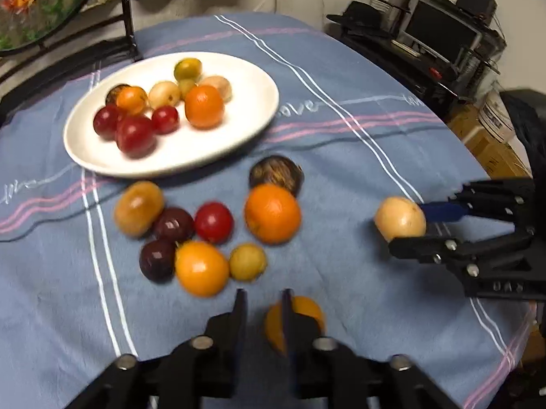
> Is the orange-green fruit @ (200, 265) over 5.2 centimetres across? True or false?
False
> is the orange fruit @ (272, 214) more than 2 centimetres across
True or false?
True
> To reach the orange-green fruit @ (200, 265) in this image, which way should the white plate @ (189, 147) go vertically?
Down
